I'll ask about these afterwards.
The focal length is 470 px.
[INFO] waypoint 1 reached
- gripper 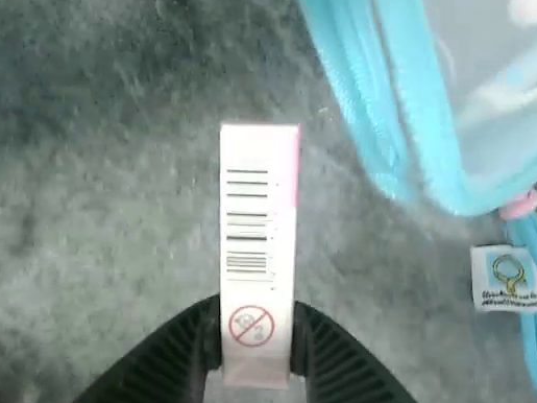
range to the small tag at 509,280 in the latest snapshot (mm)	207
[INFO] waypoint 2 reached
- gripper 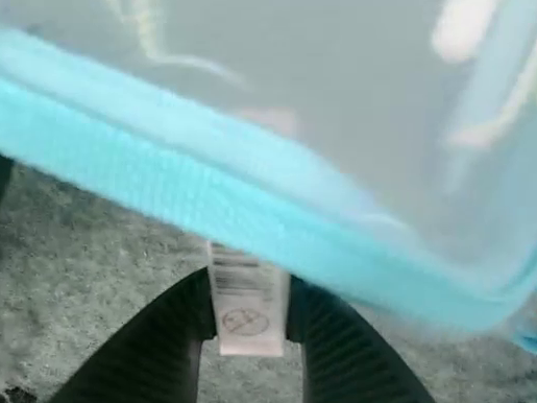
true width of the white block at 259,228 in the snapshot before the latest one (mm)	17
